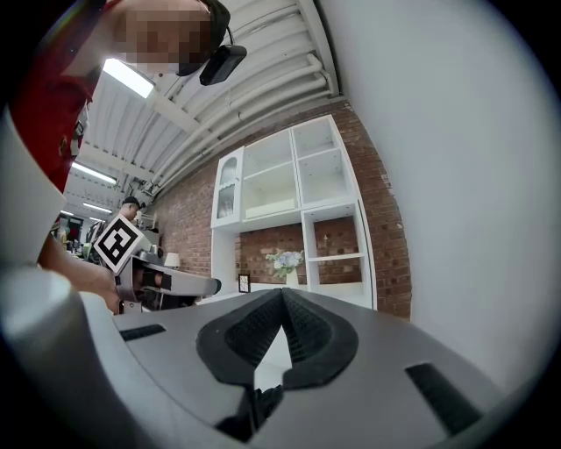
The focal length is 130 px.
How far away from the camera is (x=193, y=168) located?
6.930ft

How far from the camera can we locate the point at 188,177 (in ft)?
7.009

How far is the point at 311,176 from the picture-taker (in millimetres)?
955

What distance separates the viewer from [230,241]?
1.110 m

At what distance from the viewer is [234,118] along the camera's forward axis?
4.263 feet

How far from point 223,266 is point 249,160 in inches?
35.81

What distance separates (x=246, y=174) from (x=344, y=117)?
115.8 centimetres

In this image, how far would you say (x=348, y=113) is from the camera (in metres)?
1.065

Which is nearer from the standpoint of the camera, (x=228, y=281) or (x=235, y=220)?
(x=235, y=220)

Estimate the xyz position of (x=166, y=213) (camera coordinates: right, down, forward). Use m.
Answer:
(-2.454, -0.178, 2.293)

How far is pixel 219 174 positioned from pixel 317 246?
3.331 ft

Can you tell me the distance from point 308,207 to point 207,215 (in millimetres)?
1403

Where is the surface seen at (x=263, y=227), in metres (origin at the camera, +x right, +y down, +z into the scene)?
(-0.143, 0.045, 1.046)

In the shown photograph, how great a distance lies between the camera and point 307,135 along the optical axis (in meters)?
0.925

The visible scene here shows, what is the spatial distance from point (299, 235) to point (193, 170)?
2333 millimetres

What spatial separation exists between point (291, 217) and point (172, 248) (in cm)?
222.5

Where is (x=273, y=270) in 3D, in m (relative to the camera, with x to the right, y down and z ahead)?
(-0.067, 0.393, 1.030)

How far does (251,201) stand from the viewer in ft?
3.252

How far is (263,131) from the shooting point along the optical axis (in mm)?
1500

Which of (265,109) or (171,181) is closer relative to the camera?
(265,109)

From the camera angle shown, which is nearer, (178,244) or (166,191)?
(178,244)

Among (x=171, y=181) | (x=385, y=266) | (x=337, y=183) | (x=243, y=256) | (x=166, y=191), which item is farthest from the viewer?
(x=166, y=191)

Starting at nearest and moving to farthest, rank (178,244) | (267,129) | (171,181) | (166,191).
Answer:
1. (267,129)
2. (178,244)
3. (171,181)
4. (166,191)
